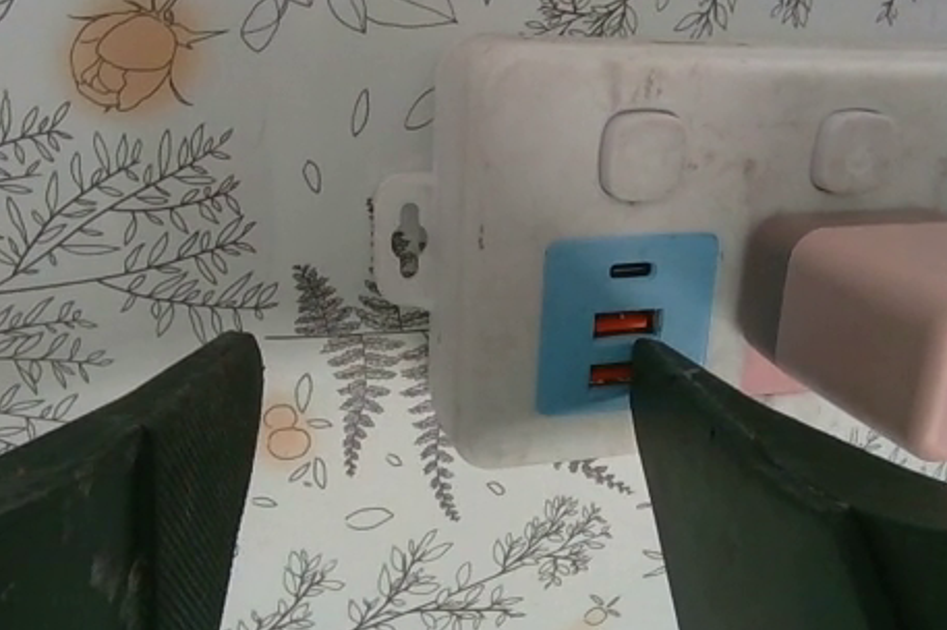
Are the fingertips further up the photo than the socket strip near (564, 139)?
no
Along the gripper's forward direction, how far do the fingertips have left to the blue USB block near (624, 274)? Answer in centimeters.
0.9 centimeters
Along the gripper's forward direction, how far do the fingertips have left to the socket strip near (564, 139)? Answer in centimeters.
2.0 centimeters
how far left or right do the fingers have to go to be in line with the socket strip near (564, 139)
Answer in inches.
right 0.8 inches
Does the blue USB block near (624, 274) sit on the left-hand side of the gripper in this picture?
no
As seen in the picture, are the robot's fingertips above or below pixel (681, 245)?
below
